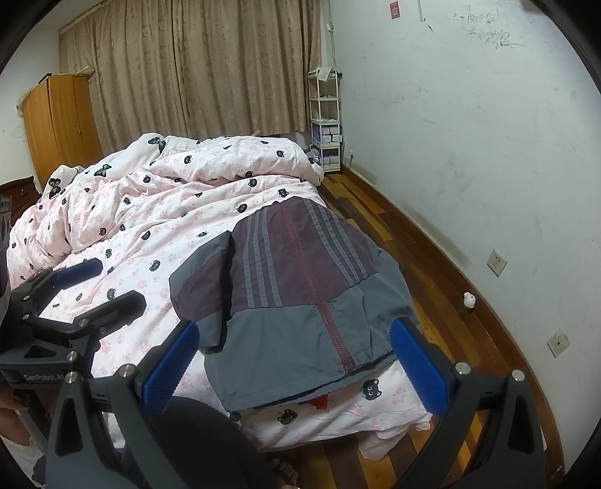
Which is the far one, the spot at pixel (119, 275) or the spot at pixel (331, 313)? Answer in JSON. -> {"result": "spot at pixel (119, 275)"}
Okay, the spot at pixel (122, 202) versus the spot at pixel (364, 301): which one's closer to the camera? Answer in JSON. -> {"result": "spot at pixel (364, 301)"}
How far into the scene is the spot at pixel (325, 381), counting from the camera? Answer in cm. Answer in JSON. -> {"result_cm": 25.1}
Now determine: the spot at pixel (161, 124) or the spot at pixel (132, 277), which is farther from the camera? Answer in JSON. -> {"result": "spot at pixel (161, 124)"}
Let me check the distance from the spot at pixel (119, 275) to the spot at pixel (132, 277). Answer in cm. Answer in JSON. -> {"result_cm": 4.9}
